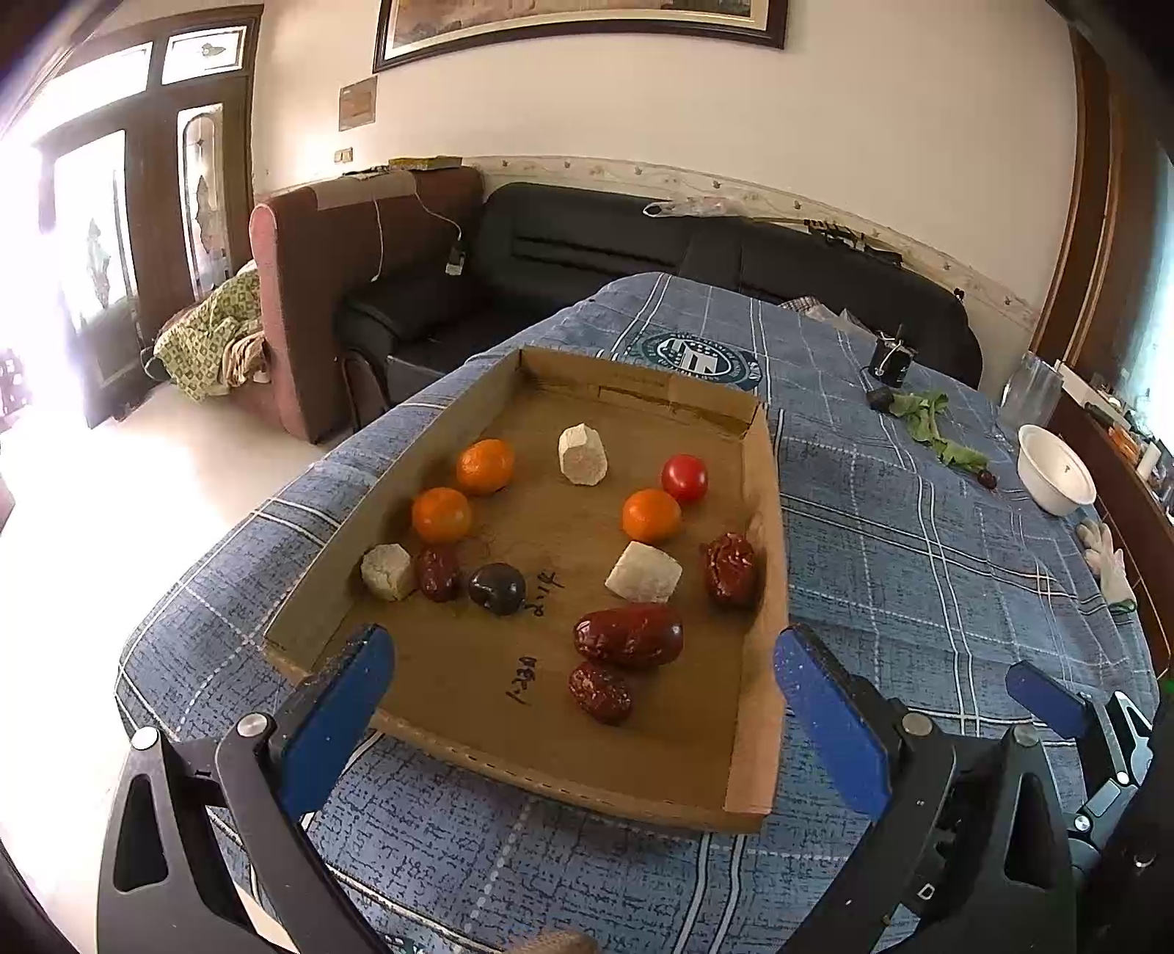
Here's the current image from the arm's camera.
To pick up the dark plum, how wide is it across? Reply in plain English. To grasp the dark plum, the gripper must open about 0.027 m.
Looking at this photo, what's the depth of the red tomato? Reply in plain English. From the viewpoint of this photo, the red tomato is 0.269 m away.
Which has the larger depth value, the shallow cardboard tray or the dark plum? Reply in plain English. As for the shallow cardboard tray and the dark plum, the farther away is the shallow cardboard tray.
